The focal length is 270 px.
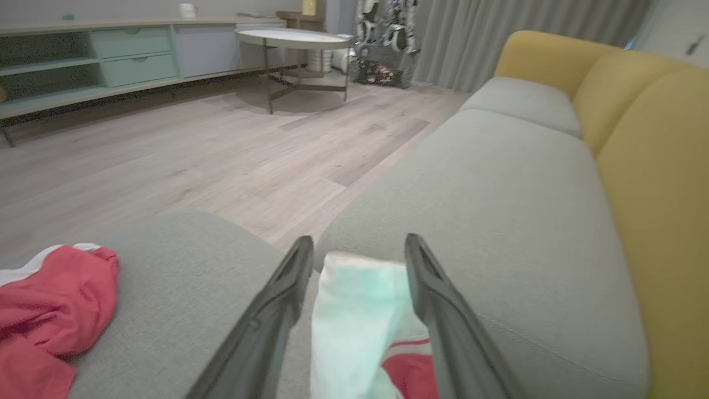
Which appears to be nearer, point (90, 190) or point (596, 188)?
point (596, 188)

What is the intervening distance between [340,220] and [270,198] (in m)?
0.700

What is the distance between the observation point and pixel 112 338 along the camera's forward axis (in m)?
0.276

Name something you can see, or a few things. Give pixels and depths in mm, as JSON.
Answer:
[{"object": "round table", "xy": [299, 38], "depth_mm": 1737}, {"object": "low sideboard", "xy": [111, 56], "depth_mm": 1445}]

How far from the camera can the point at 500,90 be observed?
160.2cm

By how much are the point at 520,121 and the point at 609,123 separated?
34.1 centimetres

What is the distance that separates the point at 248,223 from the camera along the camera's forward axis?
39.82 inches

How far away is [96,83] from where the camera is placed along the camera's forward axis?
1.553 m

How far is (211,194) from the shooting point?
112.8 cm

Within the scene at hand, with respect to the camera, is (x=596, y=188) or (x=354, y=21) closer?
(x=596, y=188)

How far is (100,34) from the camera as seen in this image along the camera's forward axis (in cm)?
136.1

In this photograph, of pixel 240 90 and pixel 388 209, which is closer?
pixel 388 209

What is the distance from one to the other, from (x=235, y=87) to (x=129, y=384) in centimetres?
257.7

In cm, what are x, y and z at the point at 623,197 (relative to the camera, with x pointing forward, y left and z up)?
(71.3, -72.6, 6.7)

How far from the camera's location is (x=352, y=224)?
0.520 meters

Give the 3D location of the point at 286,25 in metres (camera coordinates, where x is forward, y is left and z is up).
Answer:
(2.356, 0.603, 1.719)

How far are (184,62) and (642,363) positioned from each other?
246.7 centimetres

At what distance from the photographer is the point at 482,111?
1207 mm
